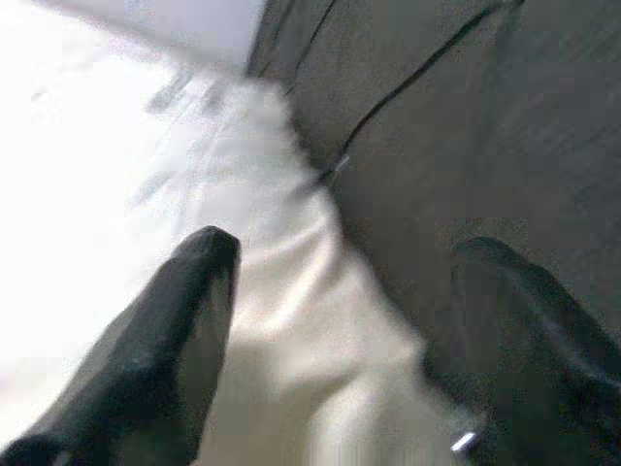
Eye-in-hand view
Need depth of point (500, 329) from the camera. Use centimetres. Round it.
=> 8 centimetres
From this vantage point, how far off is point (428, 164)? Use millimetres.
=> 240 millimetres
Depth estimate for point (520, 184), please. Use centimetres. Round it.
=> 18 centimetres
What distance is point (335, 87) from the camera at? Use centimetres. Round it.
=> 40 centimetres
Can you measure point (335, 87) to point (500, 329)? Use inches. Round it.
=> 14 inches
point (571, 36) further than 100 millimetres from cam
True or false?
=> true
